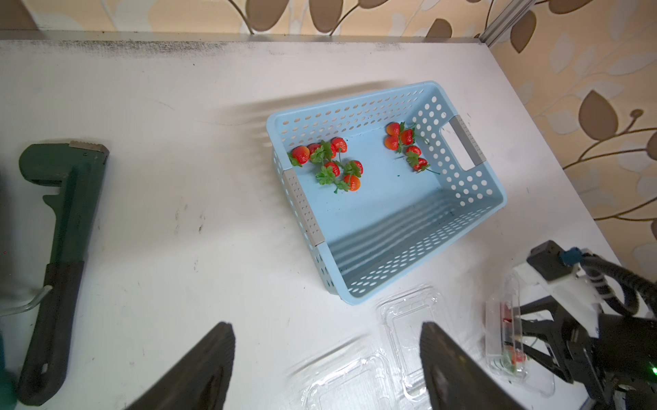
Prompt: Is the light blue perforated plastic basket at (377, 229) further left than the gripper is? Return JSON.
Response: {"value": false}

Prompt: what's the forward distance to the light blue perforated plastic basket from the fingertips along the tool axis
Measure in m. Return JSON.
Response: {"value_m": 0.226}

